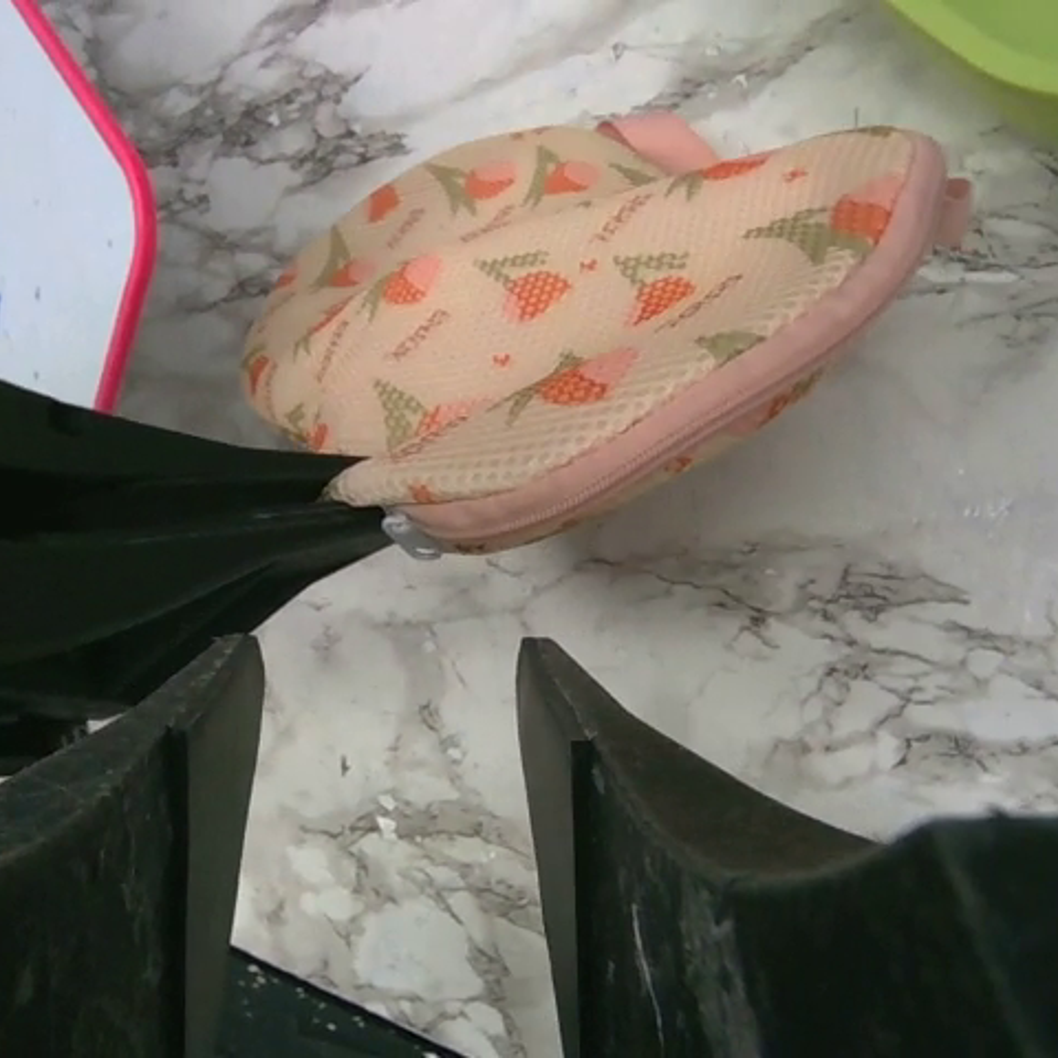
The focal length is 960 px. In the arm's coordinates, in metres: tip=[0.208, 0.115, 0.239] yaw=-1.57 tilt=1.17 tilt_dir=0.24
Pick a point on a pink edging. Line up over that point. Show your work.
Pink edging: at (113, 358)
Spot straight below the gripper: (715, 706)
Gap right in the picture ≈ -0.161 m
Gap up in the picture ≈ 0.118 m
Picture right, in the arm's axes = (cos(yaw), sin(yaw)) = (cos(-1.57), sin(-1.57)) = (0.001, -1.000)
Picture up, in the arm's axes = (-sin(yaw), cos(yaw)) = (1.000, 0.001)
Move = gap right × picture right + gap up × picture up = -0.161 × (0.001, -1.000) + 0.118 × (1.000, 0.001) = (0.118, 0.161) m
Goal = tip + move = (0.208, 0.115) + (0.118, 0.161) = (0.326, 0.276) m
Distance to move = √(0.118² + 0.161²) = 0.200 m
Lined up before the move (within 0.02 m)? 0.200 ≥ 0.02, so no
